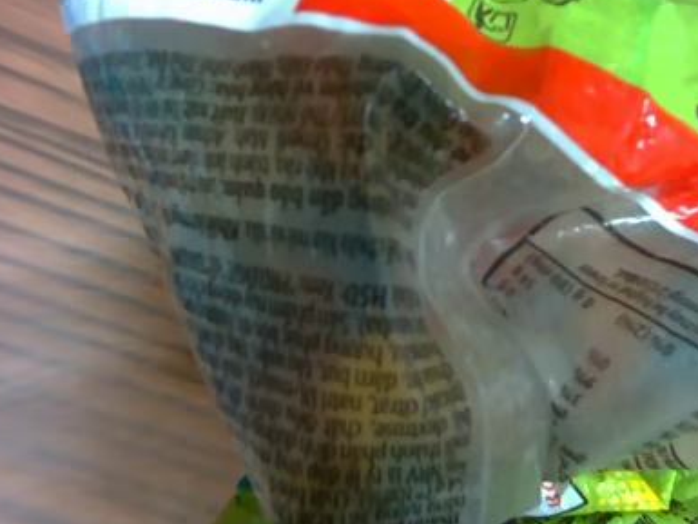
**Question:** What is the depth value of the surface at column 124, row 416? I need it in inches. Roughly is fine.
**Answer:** 7

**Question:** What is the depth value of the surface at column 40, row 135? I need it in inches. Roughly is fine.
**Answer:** 7

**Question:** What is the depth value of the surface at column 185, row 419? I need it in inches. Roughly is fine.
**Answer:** 7

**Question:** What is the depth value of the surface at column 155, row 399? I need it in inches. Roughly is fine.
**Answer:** 7

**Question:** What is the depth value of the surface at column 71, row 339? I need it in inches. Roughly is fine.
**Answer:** 7

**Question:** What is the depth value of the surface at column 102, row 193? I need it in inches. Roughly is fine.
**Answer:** 7

